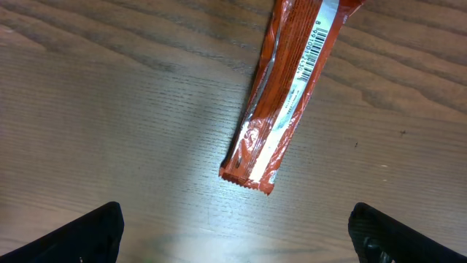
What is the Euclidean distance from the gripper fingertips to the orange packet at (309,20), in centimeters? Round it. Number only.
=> 11
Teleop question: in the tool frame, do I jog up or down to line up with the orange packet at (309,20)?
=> up
